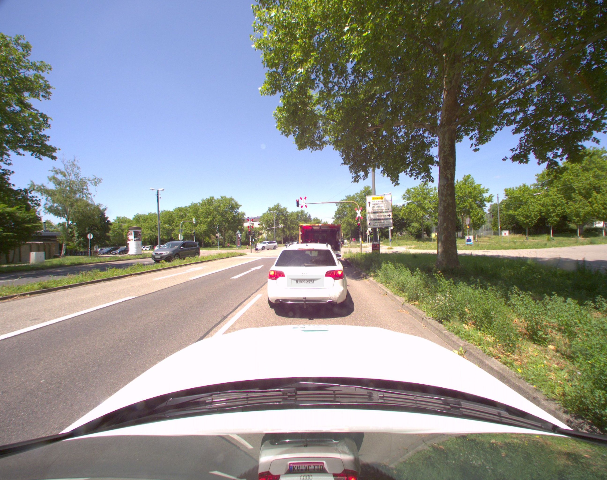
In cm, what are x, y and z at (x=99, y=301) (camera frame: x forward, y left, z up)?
(595, 544, -163)

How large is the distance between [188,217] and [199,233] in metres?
6.31

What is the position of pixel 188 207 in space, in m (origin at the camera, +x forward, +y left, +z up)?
(75.98, 39.81, 10.28)

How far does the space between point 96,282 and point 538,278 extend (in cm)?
1483

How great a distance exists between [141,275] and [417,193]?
171ft

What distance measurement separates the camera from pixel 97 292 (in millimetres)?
7165

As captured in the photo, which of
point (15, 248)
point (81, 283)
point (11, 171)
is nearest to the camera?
point (81, 283)

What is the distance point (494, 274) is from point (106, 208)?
48.6 metres

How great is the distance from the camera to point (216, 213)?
2690 inches

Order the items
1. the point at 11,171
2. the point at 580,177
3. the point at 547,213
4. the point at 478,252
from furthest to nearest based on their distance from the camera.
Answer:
the point at 580,177
the point at 547,213
the point at 478,252
the point at 11,171

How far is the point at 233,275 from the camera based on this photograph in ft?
33.1

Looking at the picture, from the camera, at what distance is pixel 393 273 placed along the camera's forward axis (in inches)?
264

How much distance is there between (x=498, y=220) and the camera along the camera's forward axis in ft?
187

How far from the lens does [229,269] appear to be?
12.4m

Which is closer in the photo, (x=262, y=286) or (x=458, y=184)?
(x=262, y=286)

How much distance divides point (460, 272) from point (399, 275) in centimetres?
227

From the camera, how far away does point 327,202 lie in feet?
81.5

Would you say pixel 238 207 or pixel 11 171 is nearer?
pixel 11 171

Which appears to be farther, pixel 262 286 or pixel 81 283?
pixel 81 283

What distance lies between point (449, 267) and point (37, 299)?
12.6 metres

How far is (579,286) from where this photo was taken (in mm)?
5354

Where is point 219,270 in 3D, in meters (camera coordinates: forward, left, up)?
(12.16, 4.73, -1.66)

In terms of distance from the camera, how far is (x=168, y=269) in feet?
42.7
